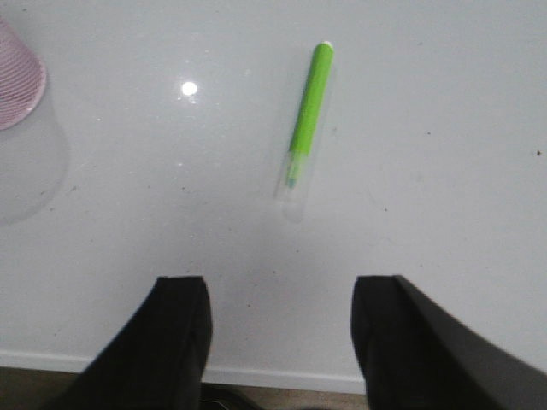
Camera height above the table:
30.1 cm
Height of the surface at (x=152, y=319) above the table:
20.4 cm
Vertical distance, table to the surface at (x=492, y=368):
22.2 cm
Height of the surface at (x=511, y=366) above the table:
22.1 cm
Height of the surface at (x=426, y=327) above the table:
20.9 cm
